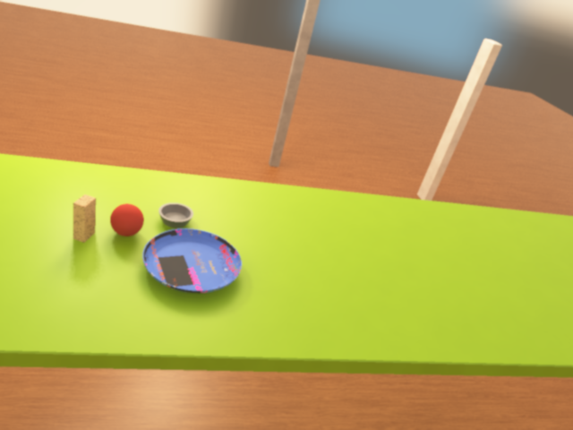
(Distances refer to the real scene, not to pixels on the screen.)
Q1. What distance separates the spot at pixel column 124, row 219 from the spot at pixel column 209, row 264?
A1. 0.16 meters

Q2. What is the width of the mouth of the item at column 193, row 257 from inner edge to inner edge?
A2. 0.16 meters

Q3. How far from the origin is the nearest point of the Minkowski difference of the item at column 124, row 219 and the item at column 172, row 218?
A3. 0.04 meters

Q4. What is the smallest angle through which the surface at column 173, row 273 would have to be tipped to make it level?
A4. 0°

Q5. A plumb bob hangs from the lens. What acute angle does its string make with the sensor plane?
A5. 31°

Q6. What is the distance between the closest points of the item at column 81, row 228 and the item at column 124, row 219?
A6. 0.02 meters

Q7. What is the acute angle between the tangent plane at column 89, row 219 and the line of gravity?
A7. 0°

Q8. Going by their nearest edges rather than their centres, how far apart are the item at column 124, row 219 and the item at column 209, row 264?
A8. 0.03 meters

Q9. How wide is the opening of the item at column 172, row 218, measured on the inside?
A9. 0.05 meters

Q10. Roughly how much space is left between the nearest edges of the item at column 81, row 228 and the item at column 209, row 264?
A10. 0.10 meters

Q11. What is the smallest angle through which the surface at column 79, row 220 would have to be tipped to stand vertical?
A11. 0°

